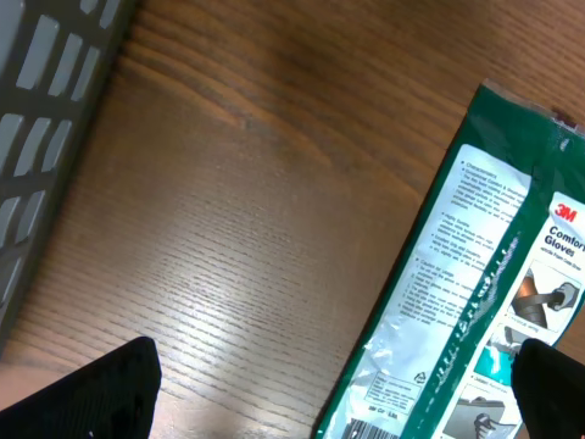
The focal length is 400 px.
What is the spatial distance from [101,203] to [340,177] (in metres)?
0.148

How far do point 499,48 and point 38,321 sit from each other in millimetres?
341

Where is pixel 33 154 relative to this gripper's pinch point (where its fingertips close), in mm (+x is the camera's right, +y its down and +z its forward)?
(-119, -62, 85)

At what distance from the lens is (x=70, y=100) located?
0.193m

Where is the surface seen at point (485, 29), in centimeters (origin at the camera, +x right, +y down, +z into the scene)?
(12.3, -12.1, 24.0)

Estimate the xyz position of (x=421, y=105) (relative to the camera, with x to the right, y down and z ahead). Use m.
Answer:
(0.082, -0.073, 0.246)

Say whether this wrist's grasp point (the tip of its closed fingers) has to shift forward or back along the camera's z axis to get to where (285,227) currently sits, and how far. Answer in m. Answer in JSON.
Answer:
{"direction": "forward", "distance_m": 0.161}

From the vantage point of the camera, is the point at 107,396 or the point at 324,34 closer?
the point at 107,396

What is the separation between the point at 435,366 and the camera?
10.03 inches

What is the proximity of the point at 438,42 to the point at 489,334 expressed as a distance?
19.3 centimetres

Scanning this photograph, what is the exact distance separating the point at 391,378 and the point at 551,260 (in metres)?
0.131

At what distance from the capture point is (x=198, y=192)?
0.253 m

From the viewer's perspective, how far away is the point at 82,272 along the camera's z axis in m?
0.260

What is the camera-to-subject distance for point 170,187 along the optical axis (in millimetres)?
253

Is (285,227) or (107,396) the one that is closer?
(107,396)

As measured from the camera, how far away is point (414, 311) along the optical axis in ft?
0.827

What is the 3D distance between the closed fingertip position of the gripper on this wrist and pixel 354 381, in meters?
0.183

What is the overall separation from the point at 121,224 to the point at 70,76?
0.326 ft

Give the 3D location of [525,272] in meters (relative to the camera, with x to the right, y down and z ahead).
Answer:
(0.153, 0.035, 0.243)

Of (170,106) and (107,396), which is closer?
(107,396)

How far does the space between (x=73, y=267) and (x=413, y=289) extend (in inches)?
8.46

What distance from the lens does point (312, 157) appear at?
0.821 ft

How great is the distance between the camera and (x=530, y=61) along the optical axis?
24.2 cm

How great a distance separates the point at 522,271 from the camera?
0.798 ft

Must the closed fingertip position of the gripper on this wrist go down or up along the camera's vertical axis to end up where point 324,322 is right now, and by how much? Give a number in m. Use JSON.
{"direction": "down", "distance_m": 0.035}
